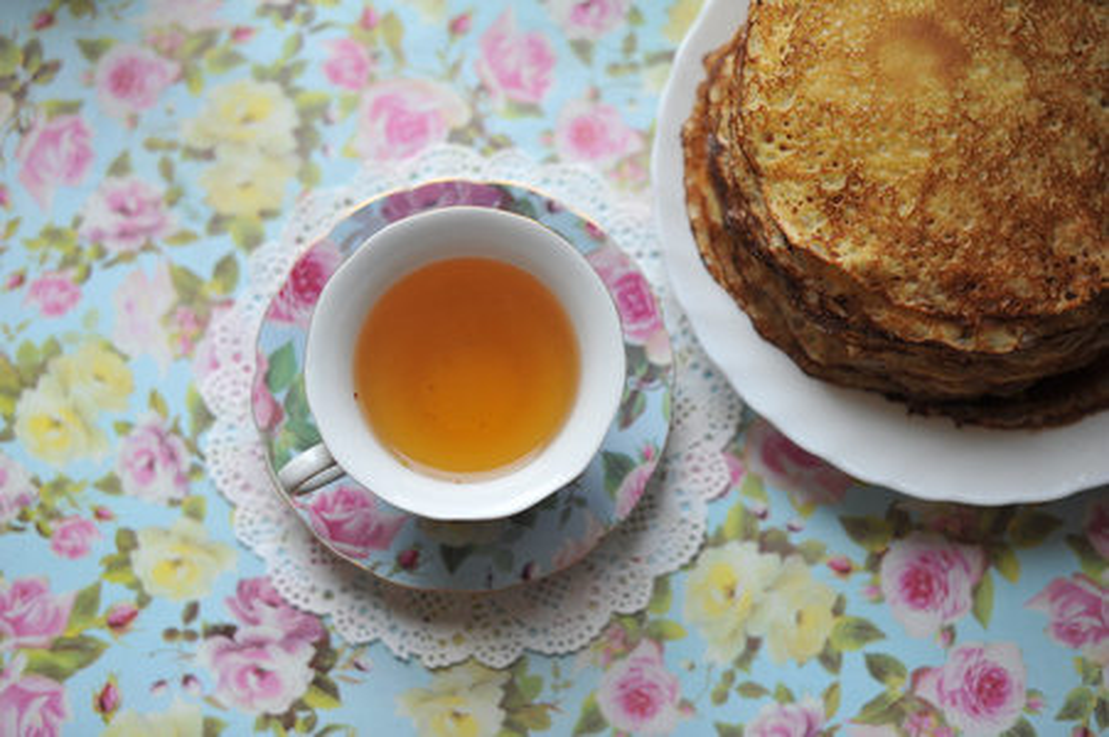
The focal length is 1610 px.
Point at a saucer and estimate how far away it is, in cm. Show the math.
Position in the image: (485, 539)
Edges: (259, 377), (662, 450)
Span in pixels = sqrt((662 - 259)^2 + (450 - 377)^2) = 410 px
Real span ≈ 13.3 cm
Distance from the camera = focal length * real span / span in pixels = 1610 * 13.3 / 410 = 52.2 cm
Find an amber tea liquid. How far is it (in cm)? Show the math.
Position in the image: (465, 367)
Edges: (357, 396), (574, 337)
Span in pixels = sqrt((574 - 357)^2 + (396 - 337)^2) = 225 px
Real span ≈ 7.0 cm
Distance from the camera = focal length * real span / span in pixels = 1610 * 7.0 / 225 = 50.1 cm
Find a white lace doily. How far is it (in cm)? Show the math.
Position in the image: (510, 608)
Edges: (215, 357), (702, 529)
Span in pixels = sqrt((702 - 215)^2 + (529 - 357)^2) = 516 px
Real span ≈ 17.2 cm
Distance from the camera = focal length * real span / span in pixels = 1610 * 17.2 / 516 = 53.7 cm
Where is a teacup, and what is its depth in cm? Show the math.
Position in the image: (461, 367)
Edges: (279, 475), (603, 283)
Span in pixels = sqrt((603 - 279)^2 + (475 - 283)^2) = 377 px
Real span ≈ 11.6 cm
Distance from the camera = focal length * real span / span in pixels = 1610 * 11.6 / 377 = 49.5 cm
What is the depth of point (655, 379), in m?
0.52
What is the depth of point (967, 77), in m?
0.47
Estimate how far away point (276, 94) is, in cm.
55.3
